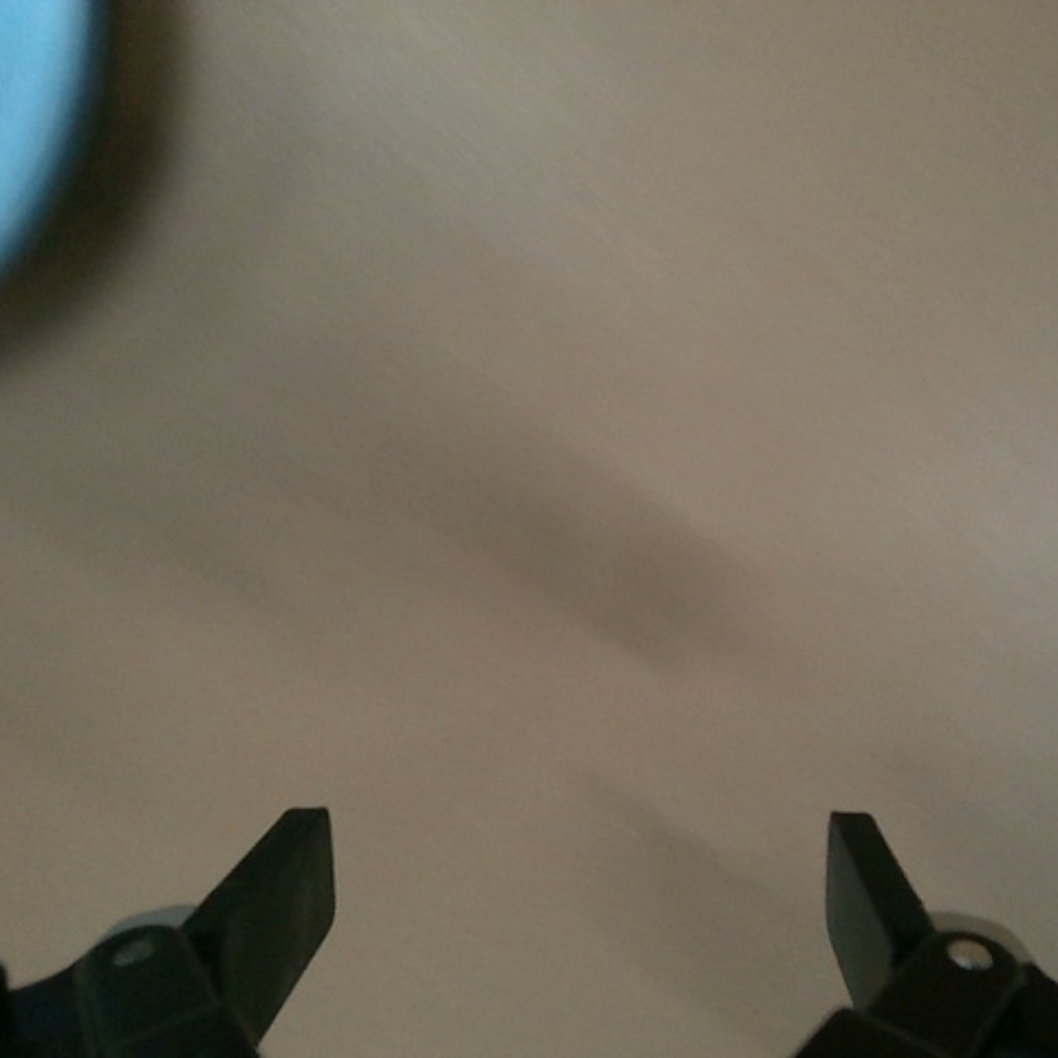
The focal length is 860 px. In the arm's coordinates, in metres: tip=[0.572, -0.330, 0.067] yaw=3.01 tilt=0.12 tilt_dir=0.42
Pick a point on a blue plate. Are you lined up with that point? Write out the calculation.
Blue plate: pixel (12, 67)
Going straight down, the gripper lands at: (623, 723)
Offset right in the image ≈ -0.152 m
Offset up in the image ≈ 0.175 m
Image right, in the arm's axes = (cos(yaw), sin(yaw)) = (cos(3.01), sin(3.01)) = (-0.991, 0.131)
Image up, in the arm's axes = (-sin(yaw), cos(yaw)) = (-0.131, -0.991)
Move = offset right * image right + offset up * image up = -0.152 * (-0.991, 0.131) + 0.175 * (-0.131, -0.991) = (0.128, -0.193) m
Goal = tip + move = (0.572, -0.330) + (0.128, -0.193) = (0.700, -0.523) m
Length of the move = sqrt(0.128^2 + (-0.193)^2) = 0.232 m
Lined up (within 0.02 m)? 0.232 >= 0.02, so no
